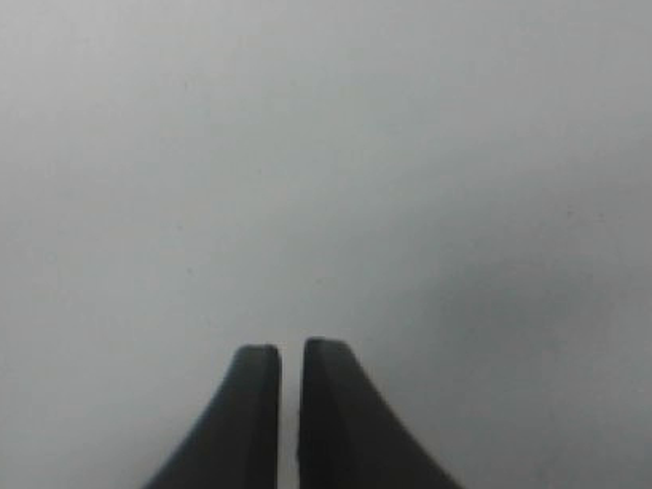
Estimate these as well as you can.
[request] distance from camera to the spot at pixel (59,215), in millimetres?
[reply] 203
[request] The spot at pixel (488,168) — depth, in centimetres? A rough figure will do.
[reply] 20
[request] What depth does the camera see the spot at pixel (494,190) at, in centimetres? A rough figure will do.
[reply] 21
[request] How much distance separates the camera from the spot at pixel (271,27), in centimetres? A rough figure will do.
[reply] 20
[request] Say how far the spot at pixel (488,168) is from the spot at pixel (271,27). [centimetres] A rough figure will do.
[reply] 7
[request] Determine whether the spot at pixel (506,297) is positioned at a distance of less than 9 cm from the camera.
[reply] no
